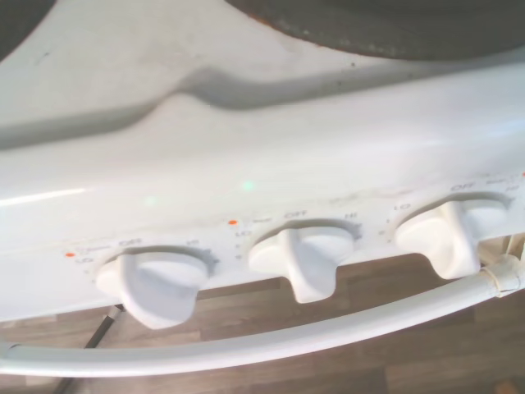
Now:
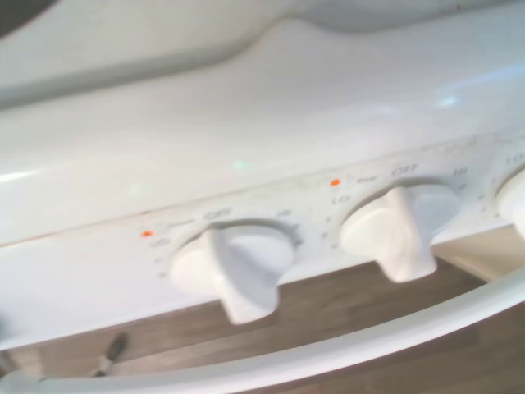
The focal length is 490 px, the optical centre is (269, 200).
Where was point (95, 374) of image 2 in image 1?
[101, 321]
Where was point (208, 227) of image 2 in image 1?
[123, 252]
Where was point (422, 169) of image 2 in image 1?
[312, 214]
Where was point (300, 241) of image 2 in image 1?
[216, 260]
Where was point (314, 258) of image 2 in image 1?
[235, 272]
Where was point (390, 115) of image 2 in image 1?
[263, 179]
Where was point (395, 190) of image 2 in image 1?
[285, 231]
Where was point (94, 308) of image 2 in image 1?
[40, 302]
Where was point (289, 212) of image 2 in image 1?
[197, 241]
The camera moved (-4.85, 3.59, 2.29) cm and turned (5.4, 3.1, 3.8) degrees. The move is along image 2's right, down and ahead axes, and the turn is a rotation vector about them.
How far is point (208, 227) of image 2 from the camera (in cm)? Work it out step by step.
In image 1: (123, 252)
Lens distortion: small
With the camera's turn undone = (123, 252) rotated by (-5.4, -3.1, -3.8) degrees = (97, 312)
Shift in x = 97 − 208 = -111 px
Pixels from centre = 97 − 269 = -172 px
Depth = (focal length × move right − pixels from centre × move ahead) / shift = (490 × (-4.85) − (-172) × 2.29) / (-111) = (-2376.5 − (-393.88)) / (-111) = -1982.62 / (-111) = 17.9 cm
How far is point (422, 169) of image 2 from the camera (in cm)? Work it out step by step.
In image 1: (312, 214)
Lens distortion: small
With the camera's turn undone = (312, 214) rotated by (-5.4, -3.1, -3.8) degrees = (288, 258)
Shift in x = 288 − 422 = -134 px
Pixels from centre = 288 − 269 = 19 px
Depth = (focal length × move right − pixels from centre × move ahead) / shift = (490 × (-4.85) − 19 × 2.29) / (-134) = (-2376.5 − 43.51) / (-134) = -2420.01 / (-134) = 18.1 cm
